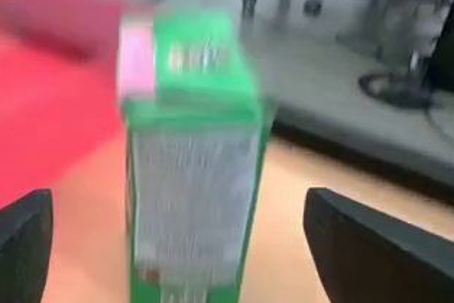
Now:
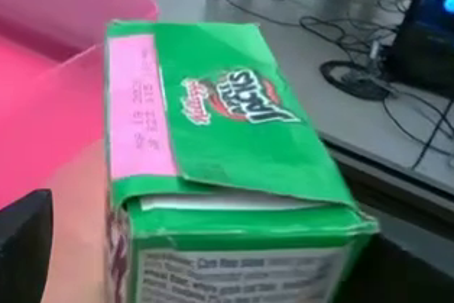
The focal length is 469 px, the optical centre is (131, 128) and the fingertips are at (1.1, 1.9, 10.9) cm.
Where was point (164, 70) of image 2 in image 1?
[159, 47]
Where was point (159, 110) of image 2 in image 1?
[151, 65]
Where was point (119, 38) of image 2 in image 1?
[127, 25]
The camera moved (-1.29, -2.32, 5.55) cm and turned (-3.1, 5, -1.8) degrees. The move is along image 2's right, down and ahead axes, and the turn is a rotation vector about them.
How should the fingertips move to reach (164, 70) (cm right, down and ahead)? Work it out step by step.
In image 1: (159, 47)
Lens distortion: small
Without the rotation = (159, 47) rotated by (3.1, -5, 1.8) degrees = (121, 21)
Parallax in y = 21 − 70 = -49 px
Pixels from centre = 21 − 128 = -107 px
Depth = (focal length × move down − pixels from centre × move ahead) ÷ parallax = (469 × (-2.32) − (-107) × 5.55) ÷ (-49) = (-1088.08 − (-593.85)) ÷ (-49) = -494.23 ÷ (-49) = 10.1 cm
Right of the camera = (x − centre x) × depth ÷ focal length = (164 − 131) × 10.1 ÷ 469 = 0.7 cm
Down from the camera = (y − centre y) × depth ÷ focal length = (70 − 128) × 10.1 ÷ 469 = -1.2 cm
From the fingertips = (right, down, depth) − fingertips = (0.7, -1.2, 10.1) − (1.1, 1.9, 10.9) = (-0.4, -3.1, -0.8) cm
Would the fingertips close on that exact spot? no
